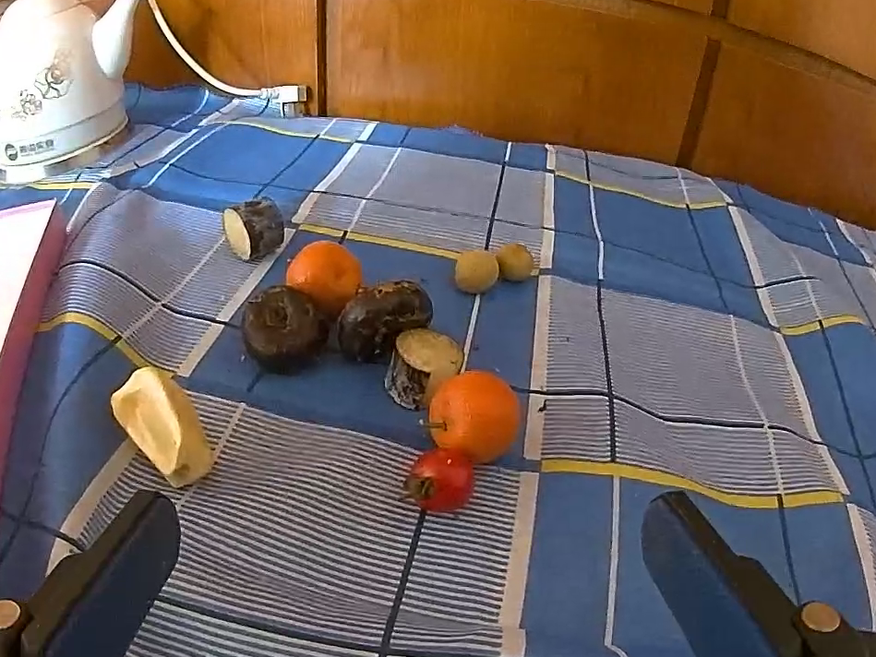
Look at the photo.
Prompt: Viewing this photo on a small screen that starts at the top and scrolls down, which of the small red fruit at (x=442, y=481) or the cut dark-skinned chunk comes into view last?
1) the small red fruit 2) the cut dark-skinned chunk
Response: 1

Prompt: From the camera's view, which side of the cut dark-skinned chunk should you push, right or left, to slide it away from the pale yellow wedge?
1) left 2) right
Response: 1

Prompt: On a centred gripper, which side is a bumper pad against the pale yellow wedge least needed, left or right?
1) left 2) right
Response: 2

